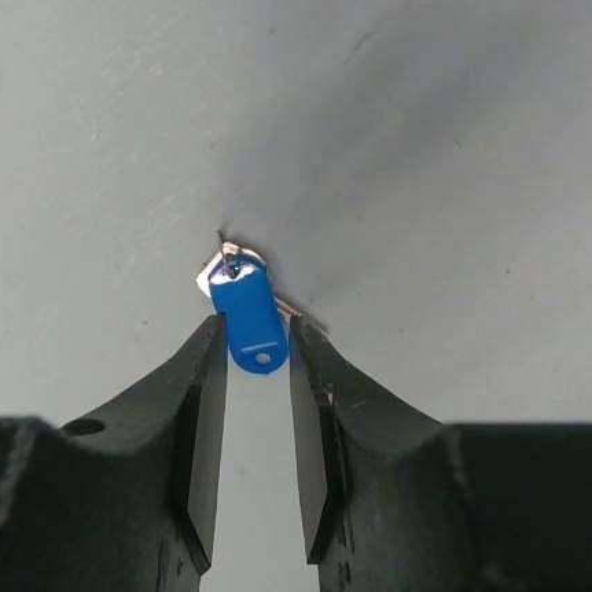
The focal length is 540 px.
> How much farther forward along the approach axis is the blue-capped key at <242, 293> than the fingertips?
32 mm
